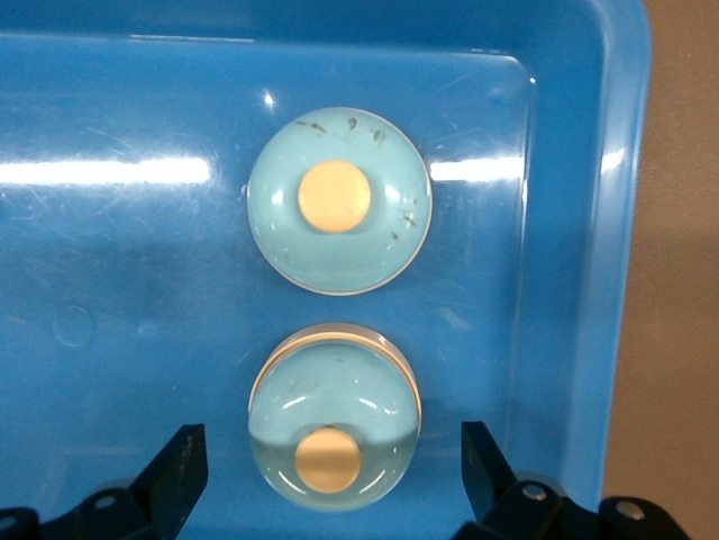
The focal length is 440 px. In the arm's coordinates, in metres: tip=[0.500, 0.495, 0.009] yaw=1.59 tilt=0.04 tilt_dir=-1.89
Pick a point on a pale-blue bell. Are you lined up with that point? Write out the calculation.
Pale-blue bell: pixel (334, 425)
Where the gripper would land: (333, 430)
Gap right in the image ≈ 0.003 m
Gap up in the image ≈ 0.017 m
Image right, in the arm's axes = (cos(yaw), sin(yaw)) = (cos(1.59), sin(1.59)) = (-0.019, 1.000)
Image up, in the arm's axes = (-sin(yaw), cos(yaw)) = (-1.000, -0.019)
Move = gap right × image right + gap up × image up = 0.003 × (-0.019, 1.000) + 0.017 × (-1.000, -0.019) = (-0.017, 0.003) m
Target = tip + move = (0.500, 0.495) + (-0.017, 0.003) = (0.483, 0.498) m
Distance to move = √((-0.017)² + 0.003²) = 0.017 m
Lined up (within 0.02 m)? 0.017 < 0.02, so yes
